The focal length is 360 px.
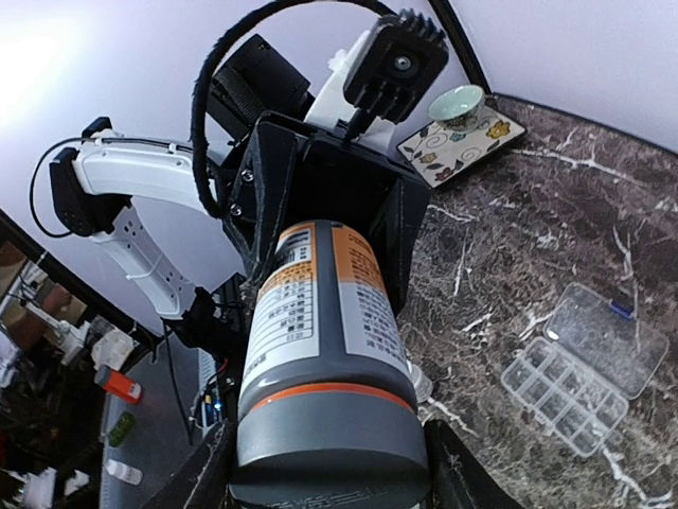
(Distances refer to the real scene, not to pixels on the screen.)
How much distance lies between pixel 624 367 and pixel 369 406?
345mm

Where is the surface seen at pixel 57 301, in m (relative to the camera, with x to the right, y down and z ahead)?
(-1.037, 0.176, 1.114)

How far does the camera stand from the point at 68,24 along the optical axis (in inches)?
17.71

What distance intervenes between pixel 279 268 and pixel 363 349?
0.166 ft

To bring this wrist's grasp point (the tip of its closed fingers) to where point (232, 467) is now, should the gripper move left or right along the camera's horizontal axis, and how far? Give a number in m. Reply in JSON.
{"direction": "left", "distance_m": 0.025}

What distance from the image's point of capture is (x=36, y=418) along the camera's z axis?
2.25 m

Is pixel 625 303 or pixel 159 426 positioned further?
pixel 159 426

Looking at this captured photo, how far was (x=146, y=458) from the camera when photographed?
57.0 cm

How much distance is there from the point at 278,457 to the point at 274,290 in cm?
6.0

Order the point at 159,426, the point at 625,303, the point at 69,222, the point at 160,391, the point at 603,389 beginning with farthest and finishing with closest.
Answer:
1. the point at 160,391
2. the point at 159,426
3. the point at 69,222
4. the point at 625,303
5. the point at 603,389

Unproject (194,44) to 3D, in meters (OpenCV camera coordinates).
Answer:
(-0.246, -0.386, 0.555)

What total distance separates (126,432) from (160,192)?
0.62m

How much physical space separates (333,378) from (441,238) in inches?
18.81

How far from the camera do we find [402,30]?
133 millimetres

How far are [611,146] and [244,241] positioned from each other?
0.56 metres

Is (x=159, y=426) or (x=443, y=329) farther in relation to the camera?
(x=159, y=426)

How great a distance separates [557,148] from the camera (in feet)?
1.60

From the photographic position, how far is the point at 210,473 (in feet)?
0.22

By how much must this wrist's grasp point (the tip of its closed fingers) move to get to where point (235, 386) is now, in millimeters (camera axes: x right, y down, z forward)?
(-155, 164, 467)

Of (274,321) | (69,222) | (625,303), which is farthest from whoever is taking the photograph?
(69,222)

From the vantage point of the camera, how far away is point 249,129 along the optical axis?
26.1 cm

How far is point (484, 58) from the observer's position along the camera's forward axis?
0.67 metres

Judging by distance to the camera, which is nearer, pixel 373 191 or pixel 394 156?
pixel 373 191

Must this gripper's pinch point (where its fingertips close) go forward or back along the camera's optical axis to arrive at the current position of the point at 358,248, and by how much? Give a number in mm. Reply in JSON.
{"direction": "forward", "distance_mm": 47}

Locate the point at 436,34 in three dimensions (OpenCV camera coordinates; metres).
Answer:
(0.047, -0.097, 0.134)

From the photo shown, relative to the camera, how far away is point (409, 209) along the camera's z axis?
0.18 meters

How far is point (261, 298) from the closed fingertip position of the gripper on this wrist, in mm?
53
